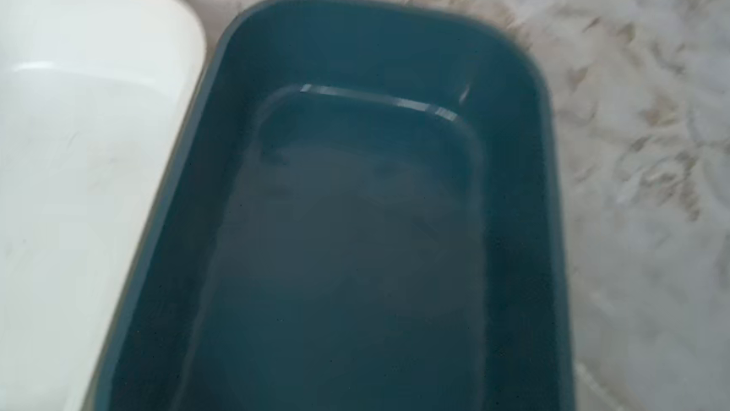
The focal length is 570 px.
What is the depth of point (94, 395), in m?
0.197
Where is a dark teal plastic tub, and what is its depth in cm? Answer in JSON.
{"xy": [340, 343], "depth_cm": 26.3}
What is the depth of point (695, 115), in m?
0.346
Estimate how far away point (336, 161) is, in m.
0.316
